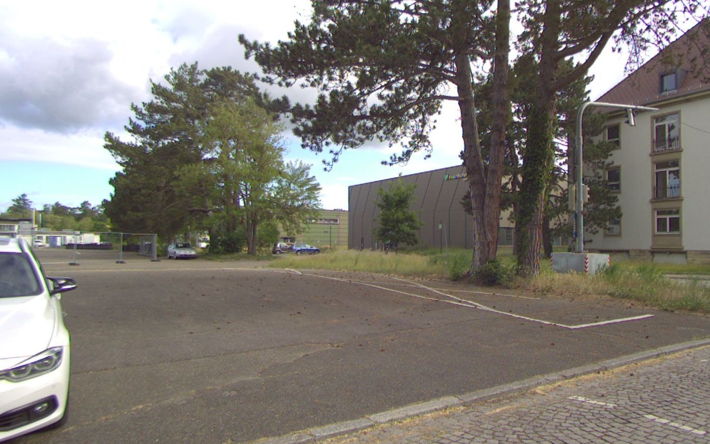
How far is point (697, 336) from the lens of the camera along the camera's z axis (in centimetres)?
761

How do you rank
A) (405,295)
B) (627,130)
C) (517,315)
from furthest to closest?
1. (627,130)
2. (405,295)
3. (517,315)

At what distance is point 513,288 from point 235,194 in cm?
3918

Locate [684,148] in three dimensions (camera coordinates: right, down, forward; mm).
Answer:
(24359, -5197, 35686)

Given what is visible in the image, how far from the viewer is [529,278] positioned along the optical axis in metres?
14.0

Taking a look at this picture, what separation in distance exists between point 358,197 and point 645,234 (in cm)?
4306

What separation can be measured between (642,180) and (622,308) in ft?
109

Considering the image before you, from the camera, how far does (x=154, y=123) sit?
44824mm

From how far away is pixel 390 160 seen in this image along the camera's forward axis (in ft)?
69.8

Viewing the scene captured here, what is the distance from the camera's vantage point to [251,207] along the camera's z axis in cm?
4024

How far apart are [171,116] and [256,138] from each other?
10930 millimetres

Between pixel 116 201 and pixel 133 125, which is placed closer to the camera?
pixel 116 201

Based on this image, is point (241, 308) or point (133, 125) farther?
point (133, 125)

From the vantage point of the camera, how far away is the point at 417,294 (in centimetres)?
1189

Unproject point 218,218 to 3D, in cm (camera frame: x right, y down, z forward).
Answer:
(-1267, -26, 4490)

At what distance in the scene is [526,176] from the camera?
600 inches

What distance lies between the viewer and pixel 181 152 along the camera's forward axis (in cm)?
4431

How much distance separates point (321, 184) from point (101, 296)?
33.7 metres

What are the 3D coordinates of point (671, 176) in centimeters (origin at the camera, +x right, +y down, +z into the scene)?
(2632, -360, 4013)

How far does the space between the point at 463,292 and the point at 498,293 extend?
842 mm

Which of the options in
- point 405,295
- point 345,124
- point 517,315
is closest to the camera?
point 517,315

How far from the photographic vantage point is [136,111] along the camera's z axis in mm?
47393

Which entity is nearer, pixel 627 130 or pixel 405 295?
pixel 405 295
